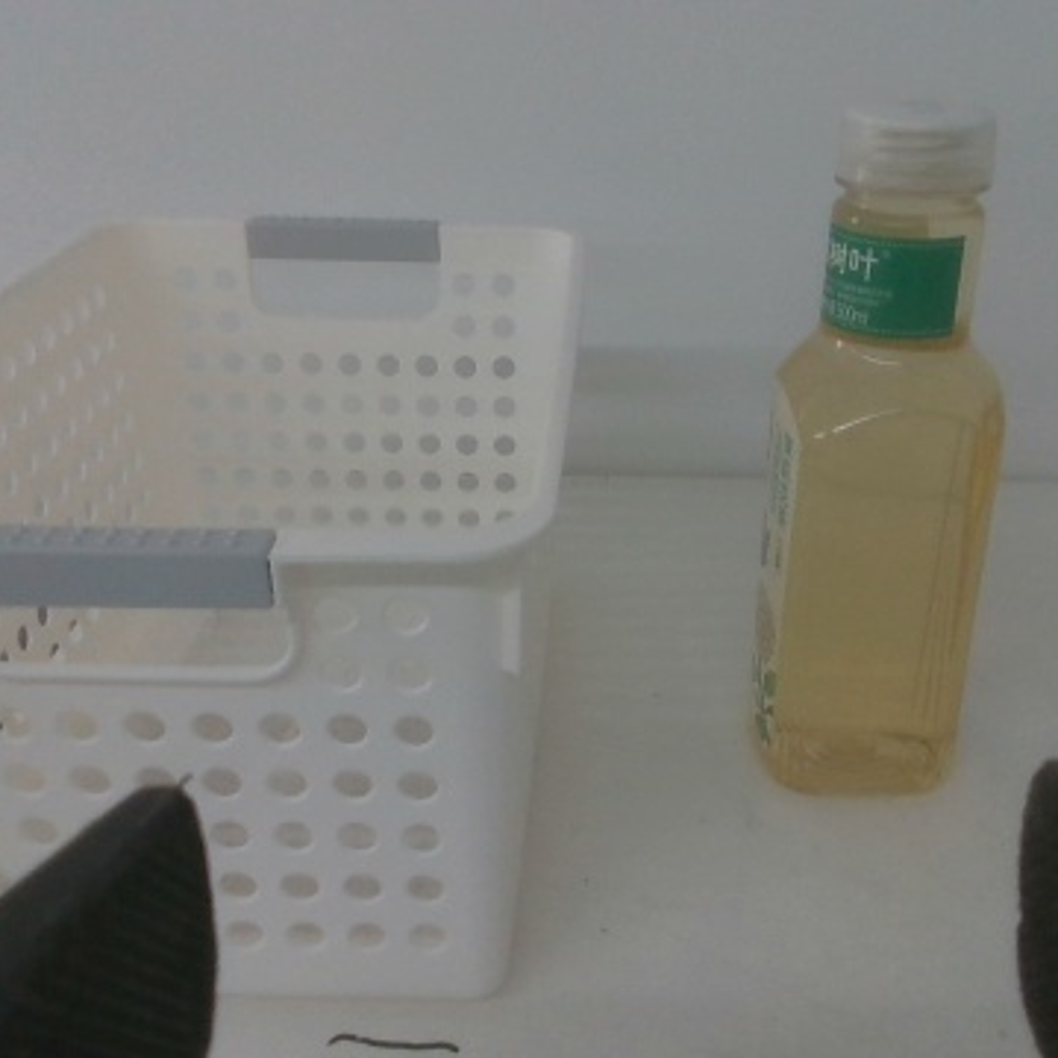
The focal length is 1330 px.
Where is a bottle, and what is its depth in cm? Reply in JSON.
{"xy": [889, 398], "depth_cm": 34.5}
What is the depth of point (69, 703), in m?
0.290
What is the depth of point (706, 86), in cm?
55.8
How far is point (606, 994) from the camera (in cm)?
34.6
